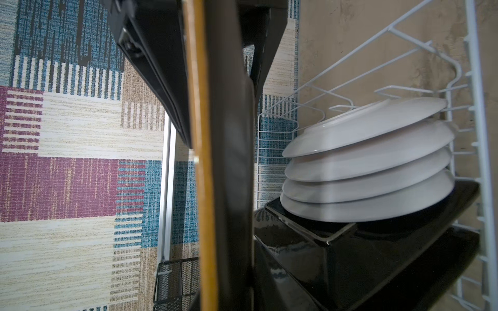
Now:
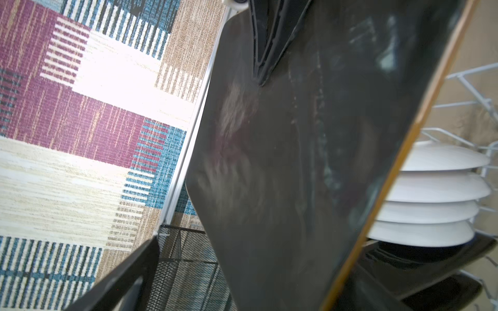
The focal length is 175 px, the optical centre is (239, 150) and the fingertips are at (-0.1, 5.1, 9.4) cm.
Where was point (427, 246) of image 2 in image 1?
[414, 211]
